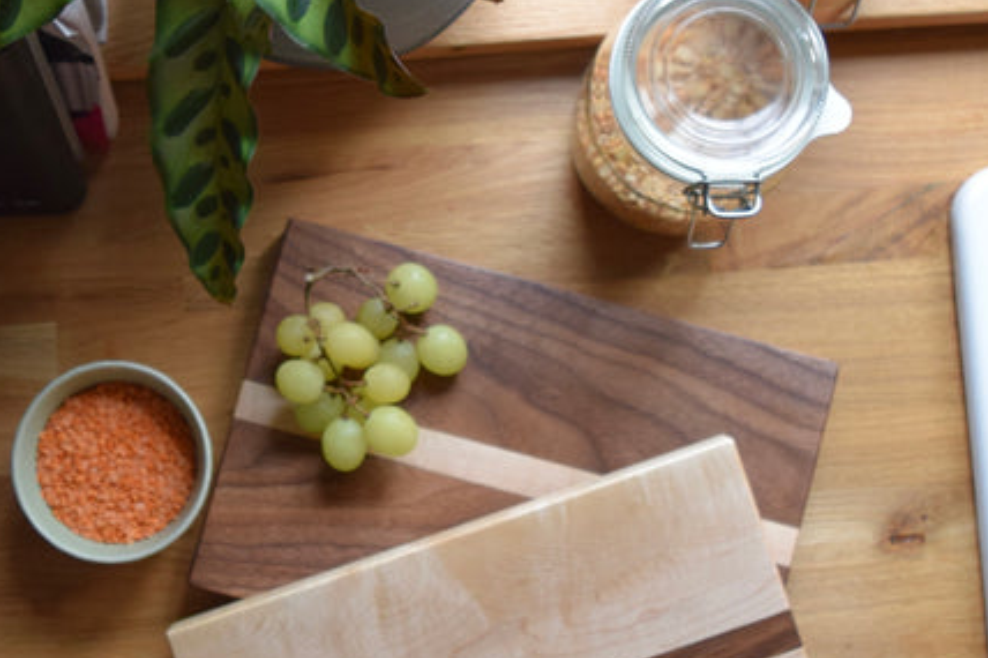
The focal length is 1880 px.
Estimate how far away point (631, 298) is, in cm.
95.1
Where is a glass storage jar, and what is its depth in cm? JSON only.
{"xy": [702, 102], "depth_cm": 86.7}
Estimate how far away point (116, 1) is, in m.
0.928
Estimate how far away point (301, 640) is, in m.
0.885
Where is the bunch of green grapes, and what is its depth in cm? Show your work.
Location: (363, 363)
Edges: (322, 449), (423, 266)
Apparent size = √((423 - 322)² + (449 - 266)²) = 209 px
True size ≈ 10.1 cm
Distance from the camera = focal length × true size / apparent size = 1880 × 10.1 / 209 = 90.9 cm
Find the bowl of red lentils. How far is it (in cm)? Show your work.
Location: (111, 462)
Edges: (79, 557), (144, 365)
Apparent size = √((144 - 79)² + (557 - 365)²) = 203 px
True size ≈ 9.8 cm
Distance from the camera = focal length × true size / apparent size = 1880 × 9.8 / 203 = 90.8 cm
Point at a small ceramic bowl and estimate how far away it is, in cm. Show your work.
Location: (31, 460)
Edges: (86, 559), (123, 361)
Apparent size = √((123 - 86)² + (559 - 361)²) = 201 px
True size ≈ 9.7 cm
Distance from the camera = focal length × true size / apparent size = 1880 × 9.7 / 201 = 90.7 cm
